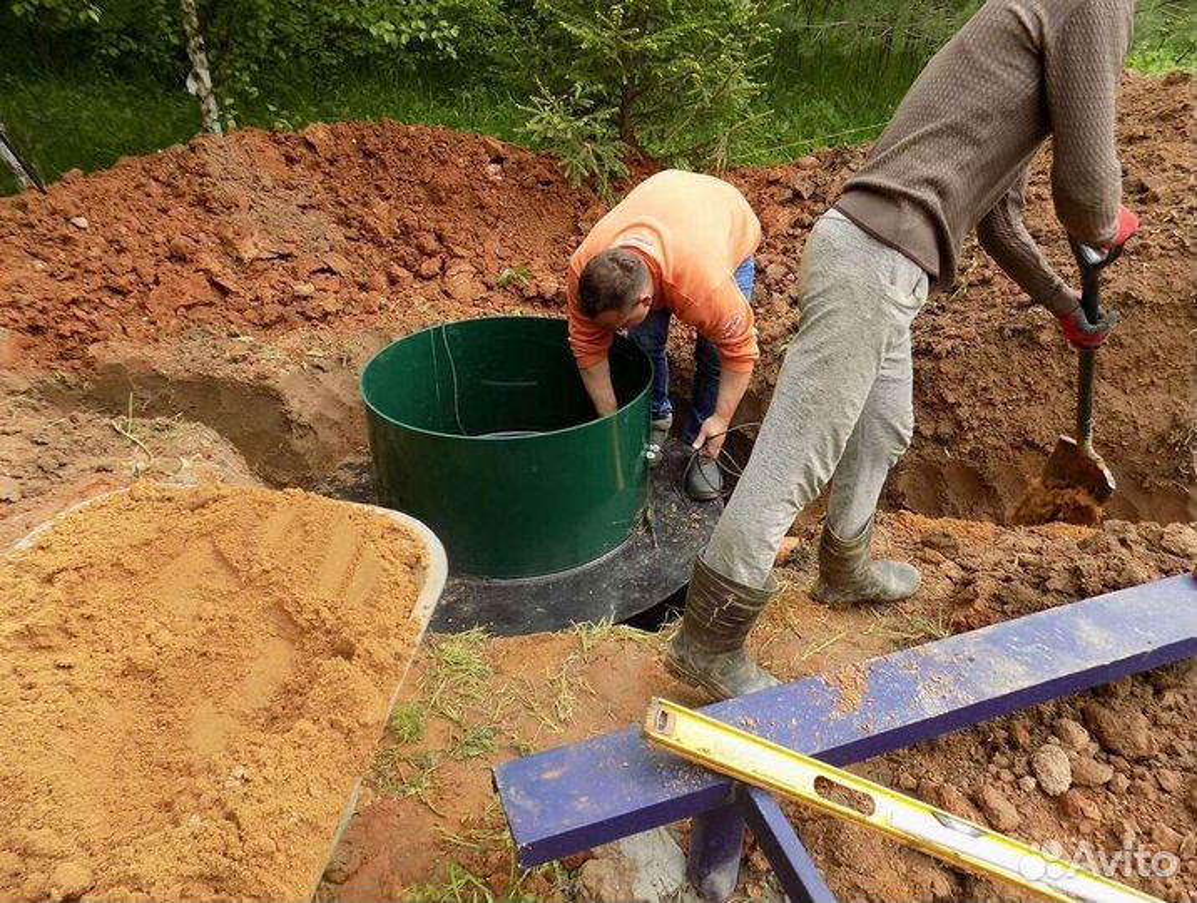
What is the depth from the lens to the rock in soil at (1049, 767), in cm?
169.3
